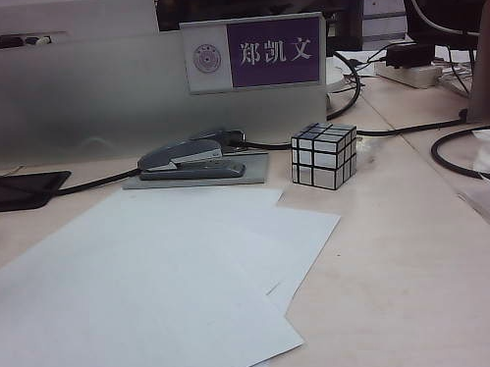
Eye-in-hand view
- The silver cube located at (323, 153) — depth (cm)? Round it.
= 50
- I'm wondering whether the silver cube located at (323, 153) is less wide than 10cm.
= Yes.
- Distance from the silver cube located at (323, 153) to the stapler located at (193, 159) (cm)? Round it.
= 17
